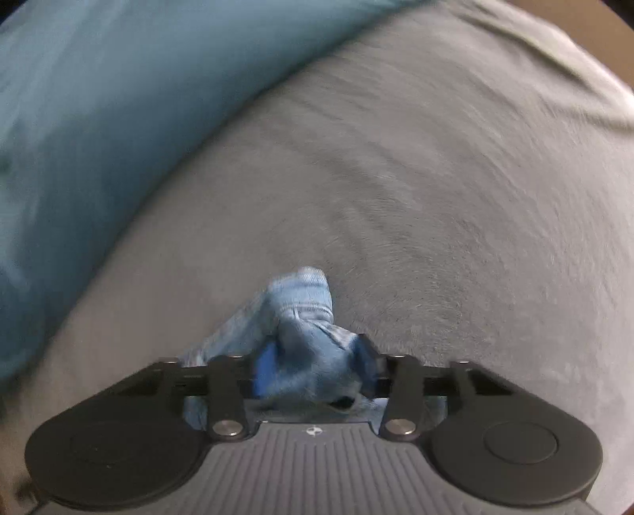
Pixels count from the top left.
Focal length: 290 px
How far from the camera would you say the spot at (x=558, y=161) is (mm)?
Around 156 millimetres.

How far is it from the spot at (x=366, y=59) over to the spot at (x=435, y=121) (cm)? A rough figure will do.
Around 10 centimetres.

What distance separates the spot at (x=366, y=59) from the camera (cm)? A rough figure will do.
Around 22 centimetres.

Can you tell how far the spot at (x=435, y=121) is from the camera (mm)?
Around 187 millimetres.

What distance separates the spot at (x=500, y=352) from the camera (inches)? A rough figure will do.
Around 6 inches.

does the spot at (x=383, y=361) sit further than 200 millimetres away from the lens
No.

